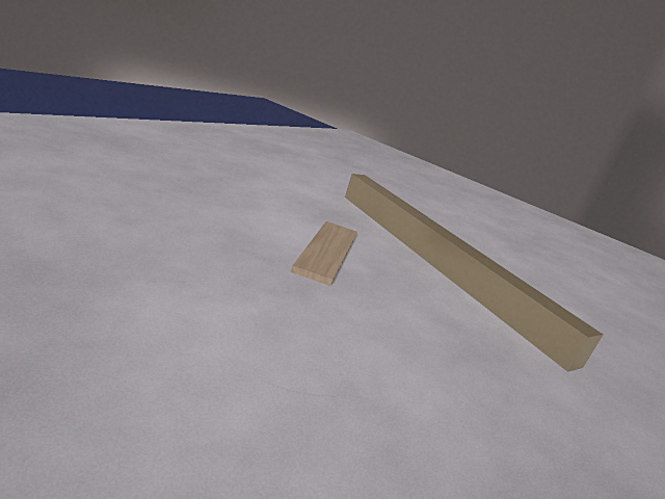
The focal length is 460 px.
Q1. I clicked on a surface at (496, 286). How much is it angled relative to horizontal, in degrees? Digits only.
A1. 90

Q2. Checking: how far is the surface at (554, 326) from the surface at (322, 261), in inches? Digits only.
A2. 5

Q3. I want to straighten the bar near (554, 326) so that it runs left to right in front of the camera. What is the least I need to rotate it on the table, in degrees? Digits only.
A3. 60

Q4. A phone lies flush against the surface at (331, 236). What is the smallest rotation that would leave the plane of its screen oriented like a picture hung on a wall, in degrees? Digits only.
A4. 90

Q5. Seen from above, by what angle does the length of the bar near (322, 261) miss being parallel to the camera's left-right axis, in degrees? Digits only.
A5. 77

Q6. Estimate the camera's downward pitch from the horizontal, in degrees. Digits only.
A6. 23

